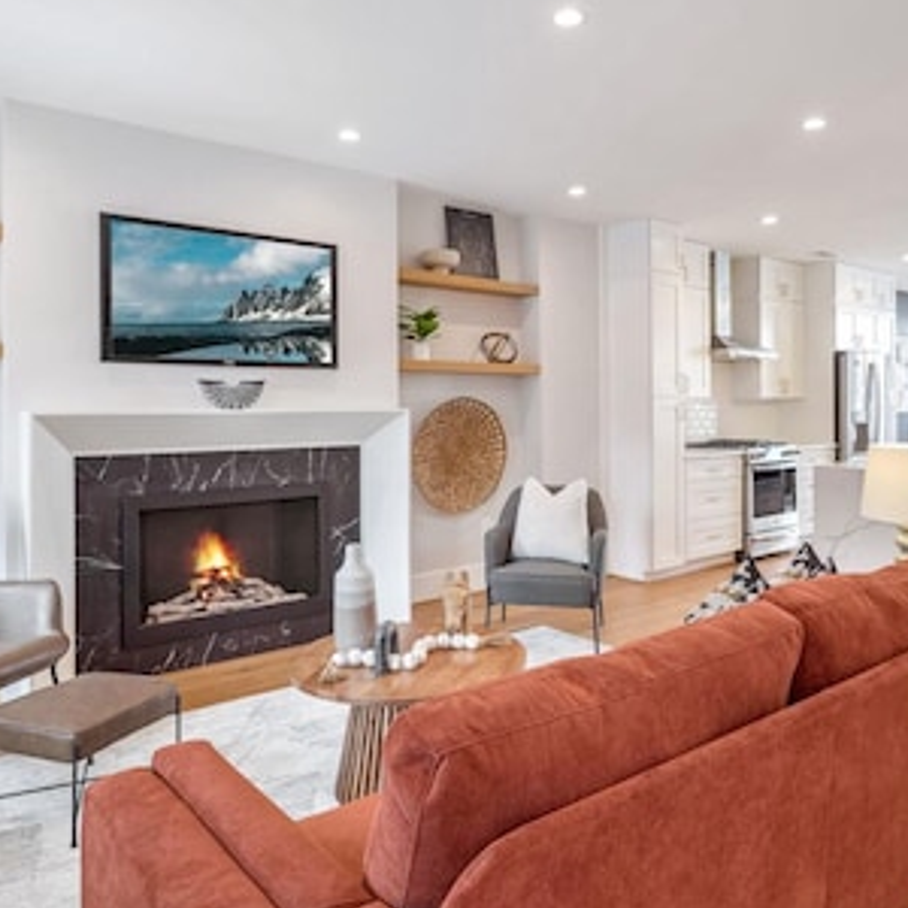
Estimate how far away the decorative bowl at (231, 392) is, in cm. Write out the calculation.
Endpoints: (198, 385), (265, 387)
Physical span ≈ 34.3 cm
Span in pixels = √((265 − 198)² + (387 − 385)²) = 67 px
Focal length ≈ 820 px
Depth = focal length × physical span / span in pixels = 820 × 34.3 / 67 = 419.8 cm
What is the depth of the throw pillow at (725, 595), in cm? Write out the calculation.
Endpoints: (687, 623), (753, 557)
Physical span ≈ 32.3 cm
Span in pixels = √((753 − 687)² + (623 − 557)²) = 93 px
Depth = focal length × physical span / span in pixels = 820 × 32.3 / 93 = 284.8 cm
